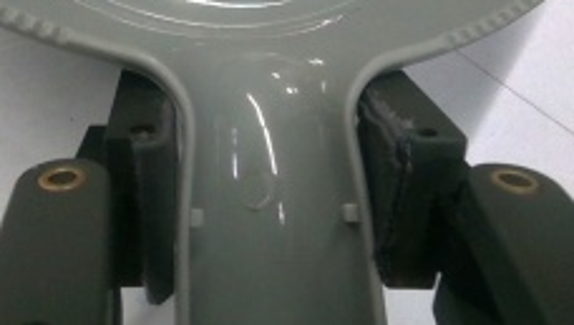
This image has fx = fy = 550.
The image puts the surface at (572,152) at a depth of 5.8 inches.
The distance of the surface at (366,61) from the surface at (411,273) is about 1.5 inches.
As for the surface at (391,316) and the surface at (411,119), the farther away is the surface at (391,316).
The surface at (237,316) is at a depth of 3.3 inches.
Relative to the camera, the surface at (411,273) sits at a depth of 3.5 inches.
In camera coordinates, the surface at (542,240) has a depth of 2.7 inches.
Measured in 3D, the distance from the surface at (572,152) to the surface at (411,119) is 3.2 inches.
